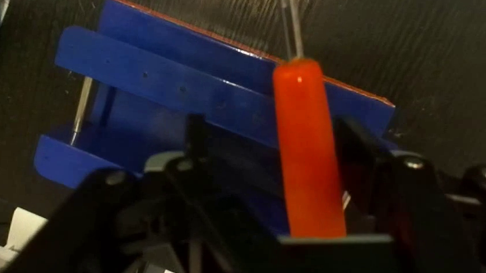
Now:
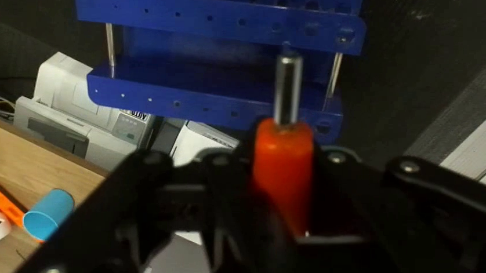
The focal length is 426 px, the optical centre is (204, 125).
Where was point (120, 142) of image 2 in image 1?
out of view
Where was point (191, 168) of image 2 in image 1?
on the gripper
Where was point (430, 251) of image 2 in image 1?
on the gripper
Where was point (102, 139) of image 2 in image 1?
out of view
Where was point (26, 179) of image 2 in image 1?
out of view
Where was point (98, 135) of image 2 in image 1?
out of view
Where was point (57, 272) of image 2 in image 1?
on the gripper
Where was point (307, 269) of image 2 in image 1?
on the gripper
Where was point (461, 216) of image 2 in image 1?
on the gripper
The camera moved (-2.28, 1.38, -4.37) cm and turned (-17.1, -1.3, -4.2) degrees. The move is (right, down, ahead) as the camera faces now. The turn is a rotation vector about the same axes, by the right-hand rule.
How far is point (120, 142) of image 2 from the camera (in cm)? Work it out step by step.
Match in image 1: out of view, so can't triangulate
Depth ≈ 137.2 cm
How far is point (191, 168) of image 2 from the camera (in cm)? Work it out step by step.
Match in image 1: it moves with the camera, so can't triangulate
Depth ≈ 12.0 cm
